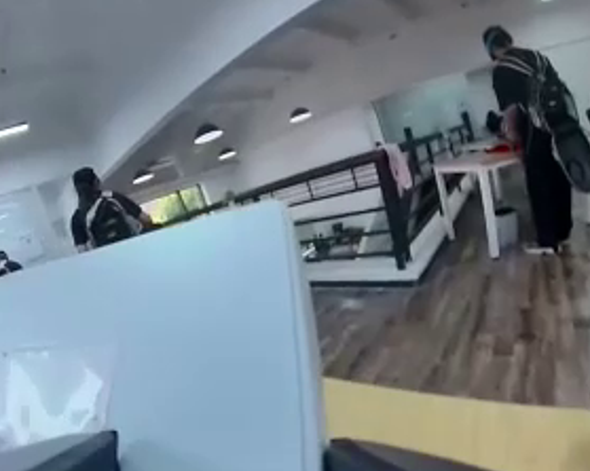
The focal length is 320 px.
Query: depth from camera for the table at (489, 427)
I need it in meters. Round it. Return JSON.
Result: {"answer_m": 0.3}
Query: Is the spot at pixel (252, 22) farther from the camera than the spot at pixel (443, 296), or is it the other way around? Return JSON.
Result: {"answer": "spot at pixel (252, 22)"}
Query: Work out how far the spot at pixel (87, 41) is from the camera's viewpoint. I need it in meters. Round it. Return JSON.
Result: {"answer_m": 3.4}
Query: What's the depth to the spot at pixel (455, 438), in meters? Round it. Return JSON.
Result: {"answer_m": 0.3}
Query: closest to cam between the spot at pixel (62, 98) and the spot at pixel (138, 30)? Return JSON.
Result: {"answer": "spot at pixel (138, 30)"}
